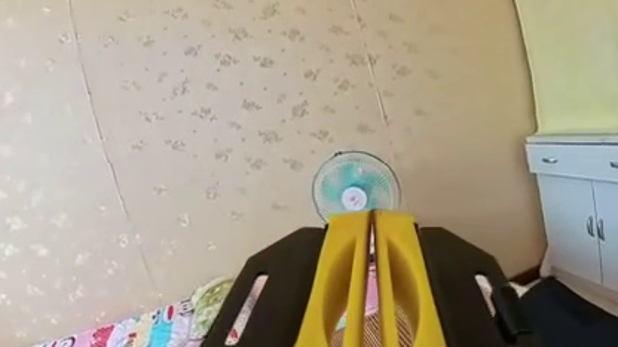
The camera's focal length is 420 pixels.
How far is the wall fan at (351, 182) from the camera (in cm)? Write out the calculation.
Physical size: about 34.2 cm
Edge pixels: (313, 188), (395, 177)
Apparent size = sqrt((395 - 313)^2 + (188 - 177)^2) = 83 px
Depth = focal length * physical size / apparent size = 420 * 34.2 / 83 = 173.1 cm
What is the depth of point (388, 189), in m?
1.681
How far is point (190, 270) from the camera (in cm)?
189.8
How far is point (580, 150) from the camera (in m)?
1.848
